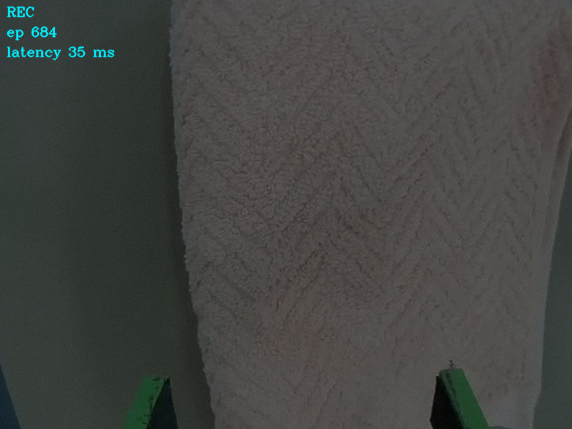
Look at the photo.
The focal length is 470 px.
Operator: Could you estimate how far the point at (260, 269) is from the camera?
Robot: Along the camera's viewing axis, the point at (260, 269) is 16.0 cm out.
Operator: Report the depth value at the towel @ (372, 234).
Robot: The distance between the camera and the towel @ (372, 234) comes out to 17.5 cm.
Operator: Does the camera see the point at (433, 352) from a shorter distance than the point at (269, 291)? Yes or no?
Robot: no
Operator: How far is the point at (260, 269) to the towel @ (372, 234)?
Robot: From the point at (260, 269) to the towel @ (372, 234) it is 4.6 cm.
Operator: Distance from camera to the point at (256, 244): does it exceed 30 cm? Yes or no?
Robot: no
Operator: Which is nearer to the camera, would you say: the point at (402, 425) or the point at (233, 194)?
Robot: In the comparison between the point at (402, 425) and the point at (233, 194), the closer to the camera is the point at (233, 194).
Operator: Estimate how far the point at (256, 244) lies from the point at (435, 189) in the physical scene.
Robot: The 3D distance between the point at (435, 189) and the point at (256, 244) comes to 7.7 cm.
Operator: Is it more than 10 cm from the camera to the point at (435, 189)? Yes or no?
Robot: yes
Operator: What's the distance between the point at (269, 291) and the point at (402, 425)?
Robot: The point at (402, 425) lies at a distance from the point at (269, 291) of about 9.4 cm.
